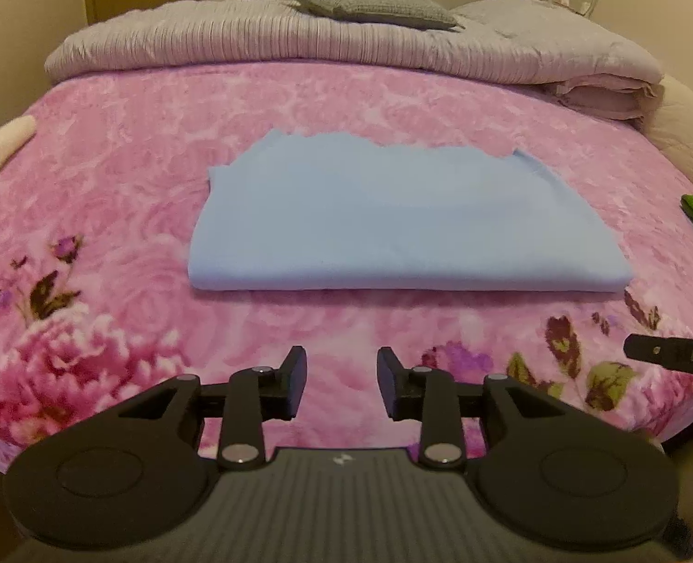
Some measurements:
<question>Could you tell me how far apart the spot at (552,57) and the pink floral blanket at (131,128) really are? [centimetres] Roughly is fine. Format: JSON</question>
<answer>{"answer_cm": 102}</answer>
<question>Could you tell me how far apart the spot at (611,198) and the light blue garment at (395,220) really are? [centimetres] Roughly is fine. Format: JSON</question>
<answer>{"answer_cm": 46}</answer>
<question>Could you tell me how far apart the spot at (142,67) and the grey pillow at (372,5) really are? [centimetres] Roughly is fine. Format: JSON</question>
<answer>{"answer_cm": 62}</answer>
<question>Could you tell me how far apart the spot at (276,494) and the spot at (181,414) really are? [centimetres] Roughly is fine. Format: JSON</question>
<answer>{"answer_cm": 3}</answer>
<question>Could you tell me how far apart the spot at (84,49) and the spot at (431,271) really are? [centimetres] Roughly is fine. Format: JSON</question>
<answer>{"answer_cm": 106}</answer>
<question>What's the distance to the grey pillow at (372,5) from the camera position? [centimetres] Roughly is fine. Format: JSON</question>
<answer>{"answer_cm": 67}</answer>
